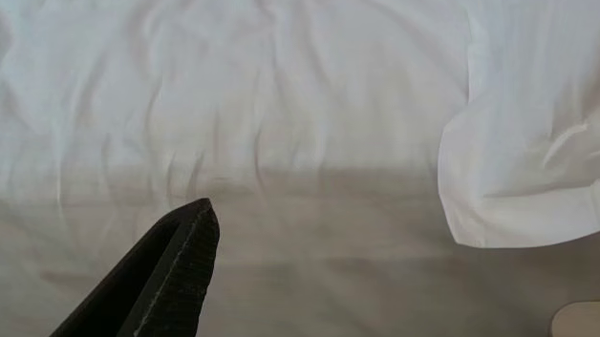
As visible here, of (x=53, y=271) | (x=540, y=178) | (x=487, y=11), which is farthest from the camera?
(x=53, y=271)

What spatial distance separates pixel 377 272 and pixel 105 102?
18.1cm

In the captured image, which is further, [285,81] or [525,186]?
[285,81]

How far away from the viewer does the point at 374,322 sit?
37.2cm

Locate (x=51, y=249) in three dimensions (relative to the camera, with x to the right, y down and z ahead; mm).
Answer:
(-138, 47, 371)

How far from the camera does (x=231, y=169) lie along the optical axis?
0.339 metres

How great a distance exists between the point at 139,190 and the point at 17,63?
123 millimetres

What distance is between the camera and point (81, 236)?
36.4cm

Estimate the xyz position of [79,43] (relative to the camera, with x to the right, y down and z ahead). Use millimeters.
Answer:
(-131, -75, 412)

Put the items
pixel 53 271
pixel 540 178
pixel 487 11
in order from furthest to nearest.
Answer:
pixel 53 271 > pixel 487 11 > pixel 540 178

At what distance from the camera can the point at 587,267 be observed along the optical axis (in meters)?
0.328

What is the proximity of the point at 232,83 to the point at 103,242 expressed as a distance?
11.5 centimetres

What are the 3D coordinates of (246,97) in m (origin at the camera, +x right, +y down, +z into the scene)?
(-0.028, -0.038, 0.352)

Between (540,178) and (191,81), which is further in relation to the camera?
(191,81)

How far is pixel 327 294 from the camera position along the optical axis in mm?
364

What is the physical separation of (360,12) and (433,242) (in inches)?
5.91

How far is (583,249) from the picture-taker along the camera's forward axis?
1.058 feet

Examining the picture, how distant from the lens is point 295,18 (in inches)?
15.47

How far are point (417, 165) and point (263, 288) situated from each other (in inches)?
4.72

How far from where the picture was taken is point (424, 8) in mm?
381

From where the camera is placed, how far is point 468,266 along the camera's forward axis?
34.2 cm

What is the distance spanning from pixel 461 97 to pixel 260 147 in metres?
0.111

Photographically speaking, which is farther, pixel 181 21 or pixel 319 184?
pixel 181 21
